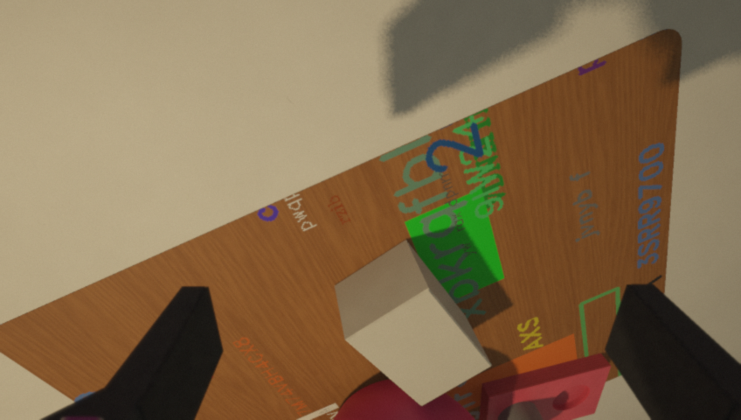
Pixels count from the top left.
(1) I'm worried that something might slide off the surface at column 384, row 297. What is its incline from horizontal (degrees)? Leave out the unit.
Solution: 90
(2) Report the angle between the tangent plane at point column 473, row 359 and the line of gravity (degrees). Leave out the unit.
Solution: 90
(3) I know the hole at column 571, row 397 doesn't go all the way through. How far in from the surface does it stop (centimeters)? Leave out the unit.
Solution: 0.5
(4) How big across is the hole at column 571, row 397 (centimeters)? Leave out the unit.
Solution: 3.2
